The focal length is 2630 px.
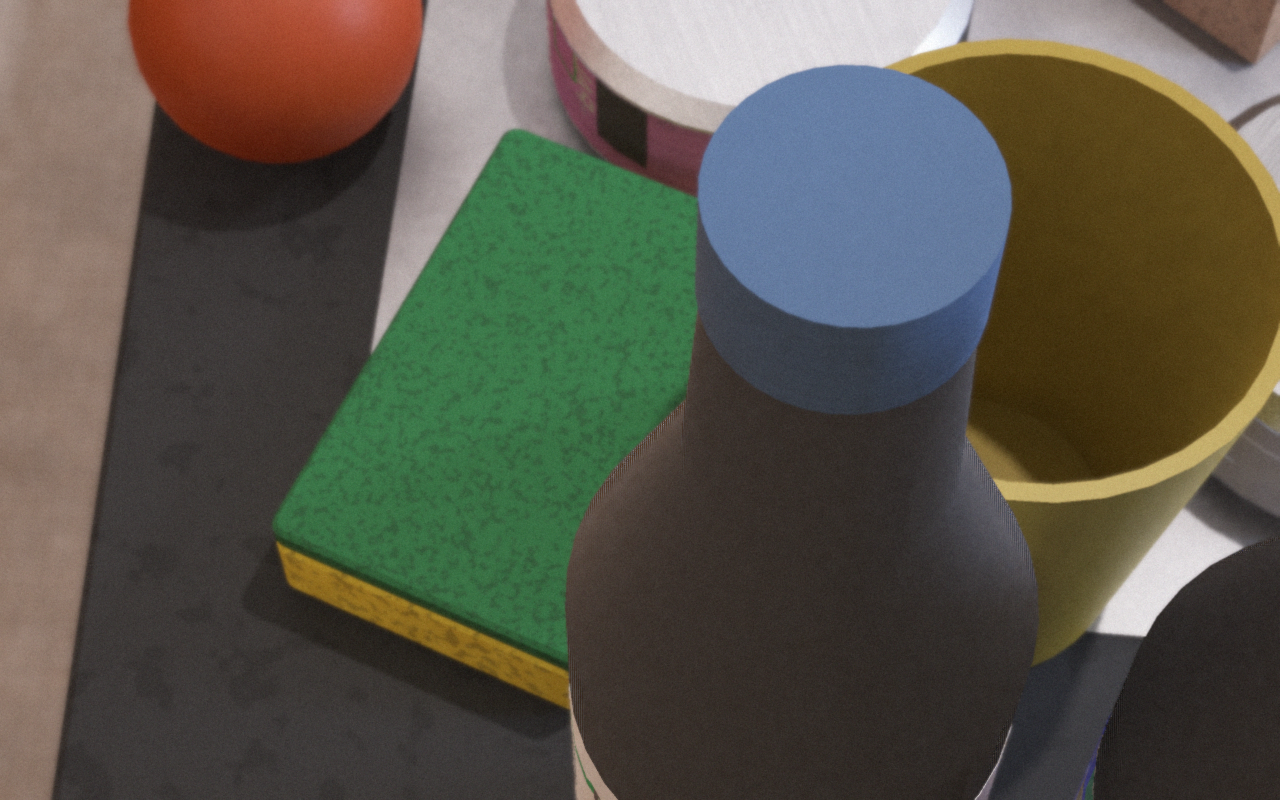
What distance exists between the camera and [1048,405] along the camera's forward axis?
0.491 meters

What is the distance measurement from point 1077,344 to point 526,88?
0.432 feet

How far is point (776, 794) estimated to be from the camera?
31.5cm

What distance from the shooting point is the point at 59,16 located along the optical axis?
4.307ft

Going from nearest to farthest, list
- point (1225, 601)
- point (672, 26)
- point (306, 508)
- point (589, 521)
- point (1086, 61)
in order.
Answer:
point (1225, 601) < point (589, 521) < point (1086, 61) < point (306, 508) < point (672, 26)

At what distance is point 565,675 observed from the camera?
1.501ft

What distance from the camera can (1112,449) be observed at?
480 millimetres

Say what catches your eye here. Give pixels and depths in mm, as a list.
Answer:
- sponge [501,411]: 474 mm

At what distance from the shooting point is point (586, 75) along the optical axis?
0.506 metres

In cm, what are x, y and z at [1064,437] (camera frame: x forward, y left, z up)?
(49.4, -8.0, -0.7)

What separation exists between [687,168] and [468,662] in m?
0.106

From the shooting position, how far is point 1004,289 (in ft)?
1.546

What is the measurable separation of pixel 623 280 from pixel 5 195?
83.5 centimetres

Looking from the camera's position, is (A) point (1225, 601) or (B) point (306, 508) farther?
(B) point (306, 508)

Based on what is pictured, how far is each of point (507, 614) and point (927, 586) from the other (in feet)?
0.549

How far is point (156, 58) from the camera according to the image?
1.620 feet

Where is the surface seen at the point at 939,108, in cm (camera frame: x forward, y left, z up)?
(25.6, -2.9, 2.8)

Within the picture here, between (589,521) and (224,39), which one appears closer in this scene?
(589,521)
